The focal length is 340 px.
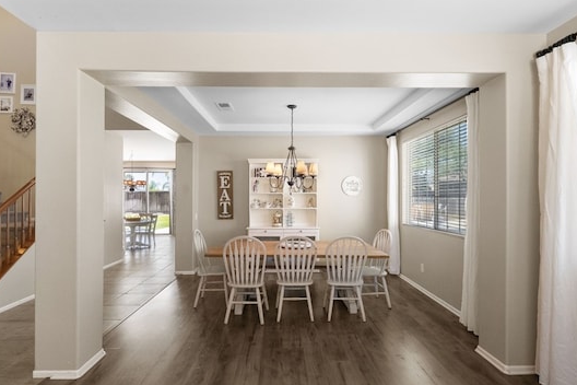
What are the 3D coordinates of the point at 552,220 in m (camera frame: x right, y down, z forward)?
(1.80, 0.19, 2.43)

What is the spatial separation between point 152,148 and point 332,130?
219 inches

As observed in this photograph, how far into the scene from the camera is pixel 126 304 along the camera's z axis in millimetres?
4218

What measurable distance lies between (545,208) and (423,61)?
54.2 inches

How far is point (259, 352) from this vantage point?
2921 mm

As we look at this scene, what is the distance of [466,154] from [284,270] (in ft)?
8.17

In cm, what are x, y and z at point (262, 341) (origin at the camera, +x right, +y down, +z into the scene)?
(-25, 141, 316)

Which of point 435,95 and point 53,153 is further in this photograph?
point 435,95

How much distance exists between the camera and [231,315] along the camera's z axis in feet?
12.8

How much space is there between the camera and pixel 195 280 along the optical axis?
5572mm

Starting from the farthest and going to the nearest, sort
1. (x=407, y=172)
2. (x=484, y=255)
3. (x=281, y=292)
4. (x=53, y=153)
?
(x=407, y=172)
(x=281, y=292)
(x=484, y=255)
(x=53, y=153)

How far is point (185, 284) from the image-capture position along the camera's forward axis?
17.3 feet

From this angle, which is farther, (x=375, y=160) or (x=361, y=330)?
(x=375, y=160)

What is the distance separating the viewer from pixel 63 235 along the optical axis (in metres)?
2.46

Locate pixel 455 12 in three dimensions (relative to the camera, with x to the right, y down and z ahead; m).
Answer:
(1.14, -1.23, 2.42)

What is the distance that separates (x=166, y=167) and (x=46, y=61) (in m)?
9.87

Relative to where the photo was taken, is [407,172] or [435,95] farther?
[407,172]

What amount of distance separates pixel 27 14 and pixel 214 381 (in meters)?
2.95

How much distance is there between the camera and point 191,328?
346 centimetres

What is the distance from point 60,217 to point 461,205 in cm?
416

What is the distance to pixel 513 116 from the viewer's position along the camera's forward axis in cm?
274

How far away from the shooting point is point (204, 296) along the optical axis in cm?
466

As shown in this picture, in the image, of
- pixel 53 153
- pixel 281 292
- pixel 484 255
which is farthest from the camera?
pixel 281 292
